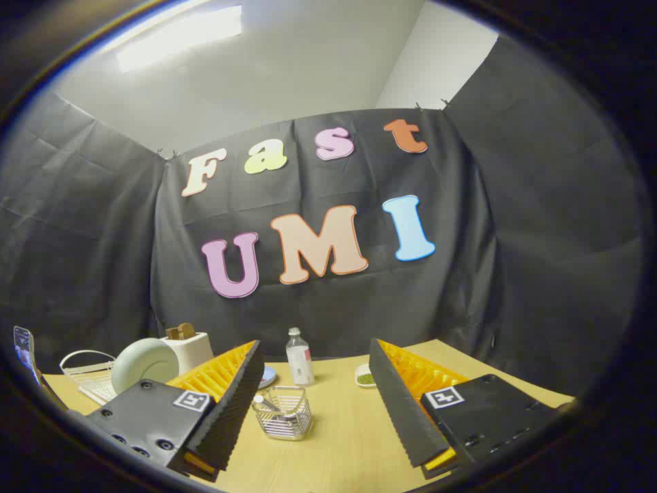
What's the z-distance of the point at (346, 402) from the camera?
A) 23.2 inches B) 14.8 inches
B)
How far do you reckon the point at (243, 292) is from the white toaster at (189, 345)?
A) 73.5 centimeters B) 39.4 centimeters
B)
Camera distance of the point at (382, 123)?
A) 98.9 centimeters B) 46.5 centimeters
A)
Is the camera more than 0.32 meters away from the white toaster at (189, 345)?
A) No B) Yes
B)
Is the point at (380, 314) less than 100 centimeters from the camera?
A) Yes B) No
A)
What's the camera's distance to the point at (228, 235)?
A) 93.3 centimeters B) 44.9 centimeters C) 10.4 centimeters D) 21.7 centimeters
A)
